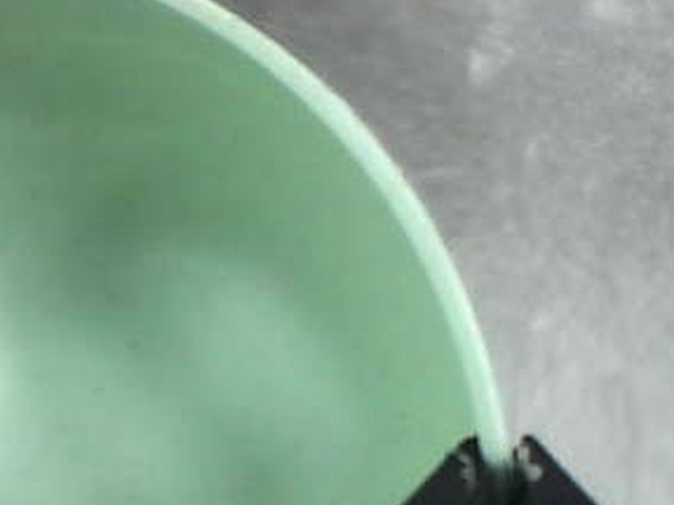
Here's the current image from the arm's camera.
Prompt: Is the green bowl at 59,330 nearer than 40 centimetres to the camera or not?
Response: Yes.

Prompt: Looking at this photo, what's the depth of point 116,1, in cm? No need to be exact.
Response: 14 centimetres.

Prompt: In this image, which is closer: point 203,311 or point 219,31?
Response: Point 219,31.

